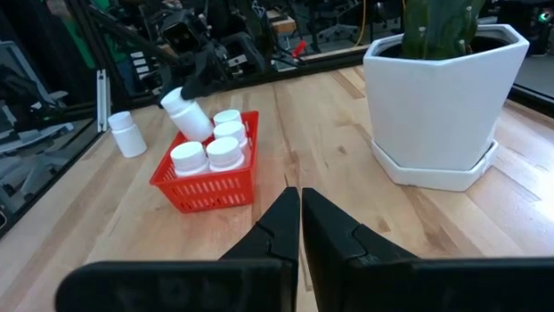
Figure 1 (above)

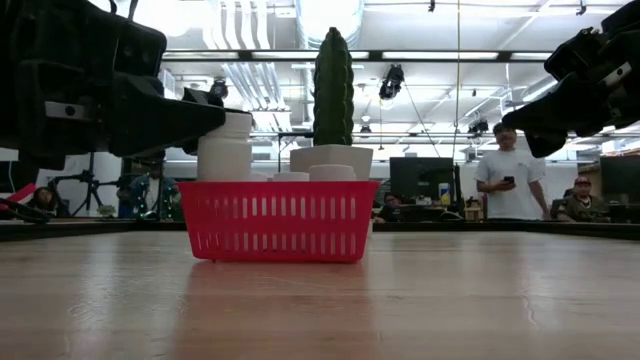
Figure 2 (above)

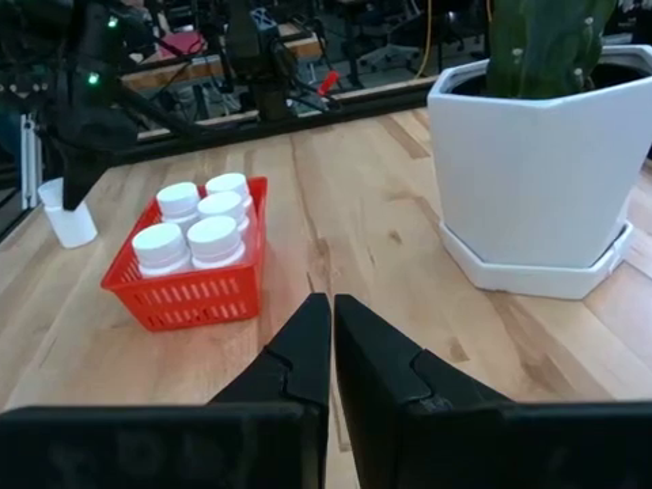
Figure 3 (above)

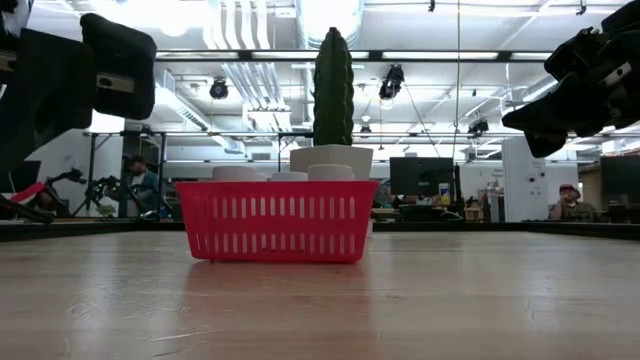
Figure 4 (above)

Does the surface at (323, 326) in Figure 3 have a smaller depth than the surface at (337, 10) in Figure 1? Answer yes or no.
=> yes
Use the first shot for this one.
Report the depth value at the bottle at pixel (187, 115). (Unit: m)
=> 0.354 metres
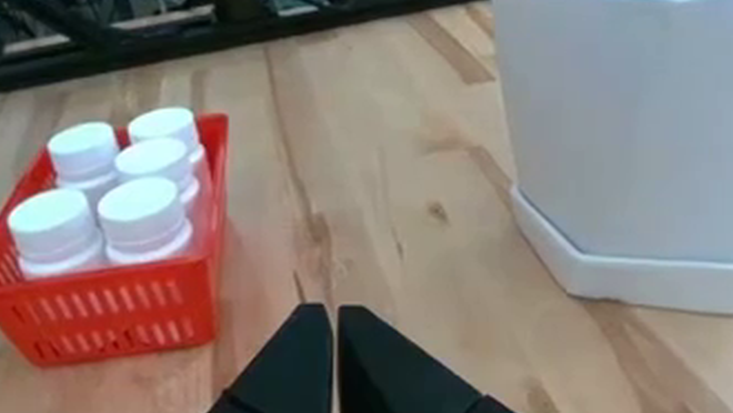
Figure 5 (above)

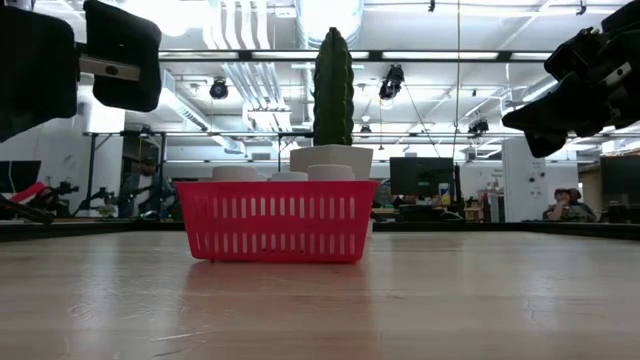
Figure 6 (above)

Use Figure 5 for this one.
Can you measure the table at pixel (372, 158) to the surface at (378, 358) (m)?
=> 0.388 metres
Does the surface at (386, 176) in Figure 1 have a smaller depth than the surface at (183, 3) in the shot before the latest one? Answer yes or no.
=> yes
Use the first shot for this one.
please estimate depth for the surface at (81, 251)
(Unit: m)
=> 0.319 metres
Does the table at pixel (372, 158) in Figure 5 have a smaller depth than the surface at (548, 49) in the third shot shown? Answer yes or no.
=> no
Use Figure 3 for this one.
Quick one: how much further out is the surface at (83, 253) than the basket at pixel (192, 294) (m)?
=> 0.156 metres
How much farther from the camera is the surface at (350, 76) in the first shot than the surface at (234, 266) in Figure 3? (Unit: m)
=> 0.351 metres
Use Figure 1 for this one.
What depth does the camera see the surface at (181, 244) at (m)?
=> 0.304 metres
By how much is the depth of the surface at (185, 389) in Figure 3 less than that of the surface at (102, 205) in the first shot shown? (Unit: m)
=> 0.102 metres
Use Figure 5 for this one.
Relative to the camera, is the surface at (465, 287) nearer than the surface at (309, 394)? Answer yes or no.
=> no
